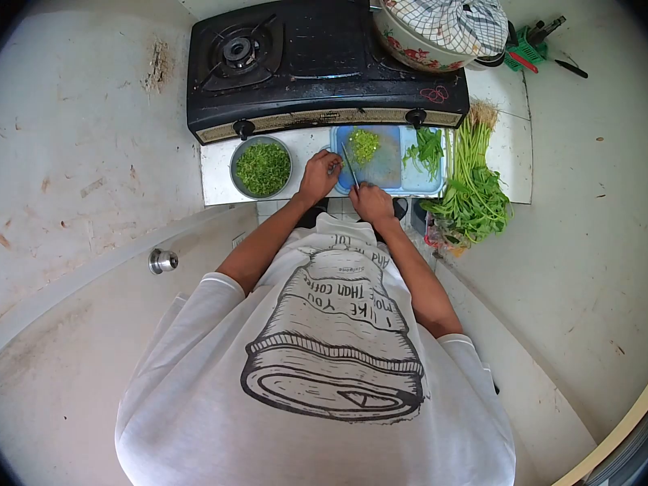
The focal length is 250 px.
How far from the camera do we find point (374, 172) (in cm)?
62.1

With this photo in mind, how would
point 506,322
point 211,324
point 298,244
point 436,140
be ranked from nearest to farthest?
point 211,324
point 298,244
point 436,140
point 506,322

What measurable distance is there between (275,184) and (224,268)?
12.19 inches

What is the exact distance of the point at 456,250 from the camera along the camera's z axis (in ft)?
4.016

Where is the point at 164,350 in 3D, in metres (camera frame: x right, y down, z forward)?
(-0.167, 0.109, 0.202)

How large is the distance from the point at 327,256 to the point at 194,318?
226 millimetres

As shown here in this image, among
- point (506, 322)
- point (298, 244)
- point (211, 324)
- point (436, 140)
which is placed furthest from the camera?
point (506, 322)

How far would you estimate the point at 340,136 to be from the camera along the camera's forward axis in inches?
23.53

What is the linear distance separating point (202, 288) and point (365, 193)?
1.346 feet

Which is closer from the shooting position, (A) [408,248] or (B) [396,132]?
(A) [408,248]

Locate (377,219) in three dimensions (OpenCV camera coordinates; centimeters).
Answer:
(11.9, -5.3, 54.5)

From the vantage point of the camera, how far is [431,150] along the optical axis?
1.950 ft

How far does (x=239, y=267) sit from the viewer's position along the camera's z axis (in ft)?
1.253

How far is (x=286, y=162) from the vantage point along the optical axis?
603 millimetres

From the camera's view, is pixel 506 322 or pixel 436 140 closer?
pixel 436 140

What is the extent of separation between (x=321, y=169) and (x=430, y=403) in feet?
1.593

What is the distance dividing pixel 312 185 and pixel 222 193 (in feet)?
0.973

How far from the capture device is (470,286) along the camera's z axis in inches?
41.79

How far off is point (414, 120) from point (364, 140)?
0.464 feet

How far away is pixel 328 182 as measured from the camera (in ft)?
1.851

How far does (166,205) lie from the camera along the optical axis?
49.3 cm

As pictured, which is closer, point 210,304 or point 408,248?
point 210,304

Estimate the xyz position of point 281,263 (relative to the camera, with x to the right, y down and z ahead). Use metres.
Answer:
(-0.071, 0.033, 0.409)
